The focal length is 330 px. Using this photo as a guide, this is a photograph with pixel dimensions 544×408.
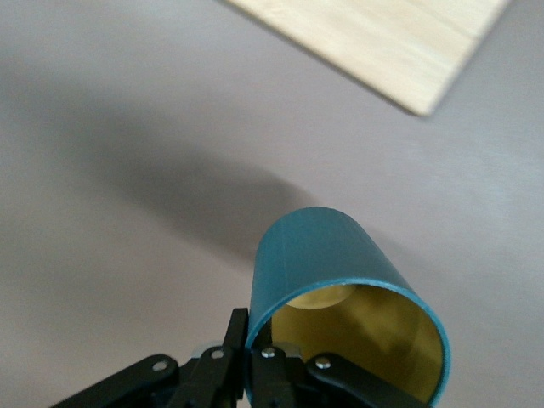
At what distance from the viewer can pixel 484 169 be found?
0.271 metres

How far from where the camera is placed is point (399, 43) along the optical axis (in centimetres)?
24.4

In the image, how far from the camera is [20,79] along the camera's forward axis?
297 mm

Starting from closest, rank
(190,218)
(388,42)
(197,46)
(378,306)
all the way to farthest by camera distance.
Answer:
(378,306), (388,42), (197,46), (190,218)

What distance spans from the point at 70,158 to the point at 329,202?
245 millimetres

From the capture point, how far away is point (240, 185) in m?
0.295

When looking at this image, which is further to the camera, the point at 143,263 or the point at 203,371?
the point at 143,263

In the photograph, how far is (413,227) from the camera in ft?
0.944

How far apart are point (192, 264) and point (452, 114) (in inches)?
10.43

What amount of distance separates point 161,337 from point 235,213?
16.0cm

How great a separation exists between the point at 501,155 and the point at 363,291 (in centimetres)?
17.3

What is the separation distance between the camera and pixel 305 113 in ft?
0.905

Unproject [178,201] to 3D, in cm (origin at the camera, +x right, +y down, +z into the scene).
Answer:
(-8.8, -0.3, 30.5)

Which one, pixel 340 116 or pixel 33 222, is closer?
pixel 340 116

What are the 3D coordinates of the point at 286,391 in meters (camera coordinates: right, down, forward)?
(0.003, 0.051, 0.089)

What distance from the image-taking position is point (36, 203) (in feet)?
1.059

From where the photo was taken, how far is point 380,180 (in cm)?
28.2
